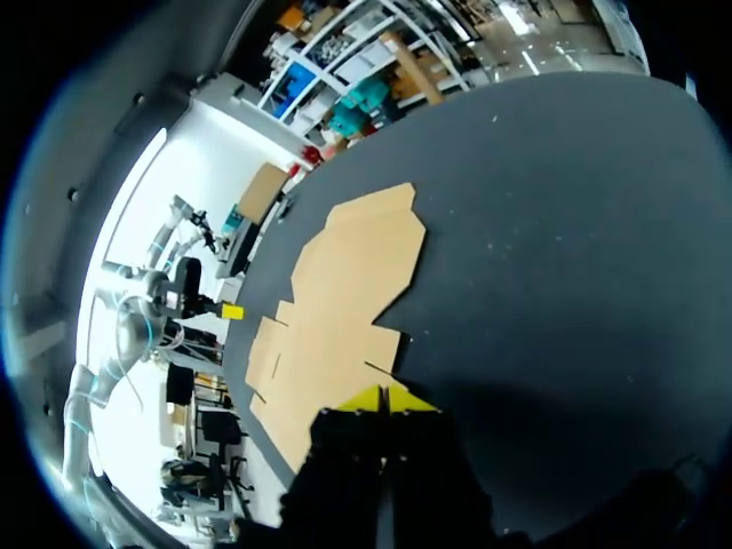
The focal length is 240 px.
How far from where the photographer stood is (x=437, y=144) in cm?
27.9

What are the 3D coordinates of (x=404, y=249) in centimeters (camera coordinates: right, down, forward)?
(2.2, -4.5, 24.4)

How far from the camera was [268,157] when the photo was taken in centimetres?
281.7

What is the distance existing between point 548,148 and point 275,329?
0.47 m

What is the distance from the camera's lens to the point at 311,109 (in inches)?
87.83

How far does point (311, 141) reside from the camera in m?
2.86

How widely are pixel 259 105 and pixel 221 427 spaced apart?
410.1 cm

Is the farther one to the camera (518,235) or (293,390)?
(293,390)

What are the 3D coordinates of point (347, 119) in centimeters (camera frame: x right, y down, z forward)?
(-38.4, -185.0, 203.0)

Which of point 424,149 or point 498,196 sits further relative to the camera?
point 424,149

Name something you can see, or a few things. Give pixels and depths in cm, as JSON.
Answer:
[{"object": "flat box", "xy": [342, 286], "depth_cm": 29.6}]

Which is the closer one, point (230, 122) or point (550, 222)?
point (550, 222)

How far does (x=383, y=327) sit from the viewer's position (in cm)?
22.6

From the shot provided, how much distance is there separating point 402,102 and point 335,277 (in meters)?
2.65

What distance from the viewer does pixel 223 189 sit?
2498 mm

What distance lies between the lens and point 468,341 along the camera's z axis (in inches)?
6.50

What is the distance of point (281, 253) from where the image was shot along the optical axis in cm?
53.0

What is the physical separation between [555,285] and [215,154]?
376.9 cm
